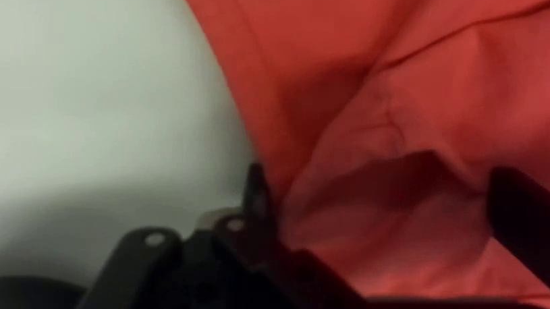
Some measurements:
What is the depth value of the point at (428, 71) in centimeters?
14.3 cm
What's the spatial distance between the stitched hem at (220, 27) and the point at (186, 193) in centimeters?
5.7 cm
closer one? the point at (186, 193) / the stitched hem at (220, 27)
the stitched hem at (220, 27)
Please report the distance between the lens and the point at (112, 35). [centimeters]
15.0 cm
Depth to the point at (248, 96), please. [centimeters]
14.7 cm
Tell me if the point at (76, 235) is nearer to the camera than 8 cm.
no
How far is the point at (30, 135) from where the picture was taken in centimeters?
16.1 cm
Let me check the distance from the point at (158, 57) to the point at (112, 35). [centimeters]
1.5 cm
